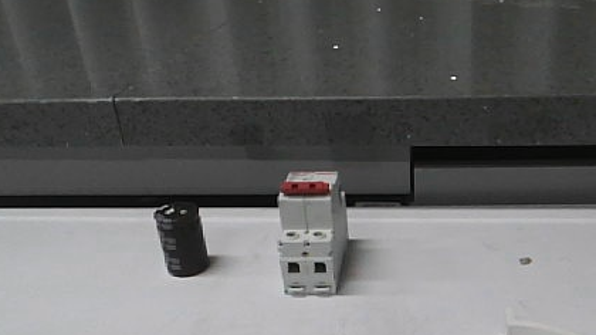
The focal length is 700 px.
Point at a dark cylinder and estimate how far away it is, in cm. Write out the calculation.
Position in the image: (179, 222)
Endpoints: (174, 204), (191, 275)
Span in the image = sqrt((191 - 174)^2 + (275 - 204)^2) = 73 px
Physical span ≈ 5.2 cm
Depth = focal length * physical span / span in the image = 700 * 5.2 / 73 = 49.9 cm
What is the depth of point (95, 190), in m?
0.600
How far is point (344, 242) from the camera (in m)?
0.504
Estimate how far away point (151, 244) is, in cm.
54.2
